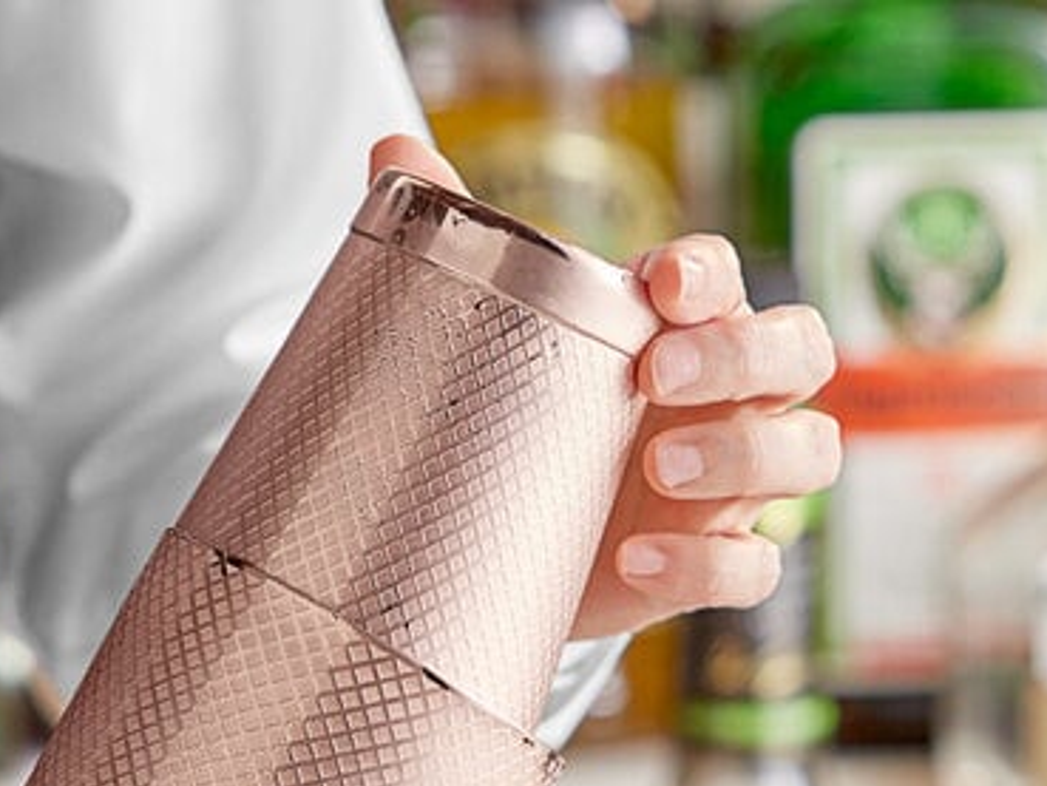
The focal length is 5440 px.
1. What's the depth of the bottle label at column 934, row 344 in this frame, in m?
1.52 m
